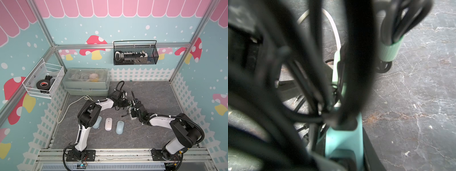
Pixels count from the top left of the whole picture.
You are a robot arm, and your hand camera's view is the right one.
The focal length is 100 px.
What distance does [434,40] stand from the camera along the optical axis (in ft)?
0.579

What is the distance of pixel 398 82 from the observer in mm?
156

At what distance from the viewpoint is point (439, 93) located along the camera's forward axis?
146mm

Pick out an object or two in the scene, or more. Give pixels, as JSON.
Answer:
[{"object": "teal charger", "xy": [344, 142]}]

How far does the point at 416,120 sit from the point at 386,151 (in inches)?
2.36

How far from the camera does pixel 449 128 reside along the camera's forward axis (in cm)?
13.1

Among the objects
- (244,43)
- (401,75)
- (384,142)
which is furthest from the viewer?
(401,75)

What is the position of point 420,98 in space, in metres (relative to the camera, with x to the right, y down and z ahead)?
(0.119, 0.019, 0.146)

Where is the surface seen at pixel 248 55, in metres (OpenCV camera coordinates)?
(-0.066, -0.020, 0.068)

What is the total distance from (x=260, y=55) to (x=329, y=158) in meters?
0.083

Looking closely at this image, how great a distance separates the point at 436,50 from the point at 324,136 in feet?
0.751

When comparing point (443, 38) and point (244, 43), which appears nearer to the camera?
point (244, 43)

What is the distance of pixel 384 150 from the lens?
129 mm

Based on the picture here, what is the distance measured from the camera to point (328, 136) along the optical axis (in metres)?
0.066

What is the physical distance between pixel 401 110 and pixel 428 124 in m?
0.037

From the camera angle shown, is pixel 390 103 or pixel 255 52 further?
pixel 390 103

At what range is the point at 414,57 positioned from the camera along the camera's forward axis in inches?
6.60

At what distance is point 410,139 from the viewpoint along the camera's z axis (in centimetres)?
13.0
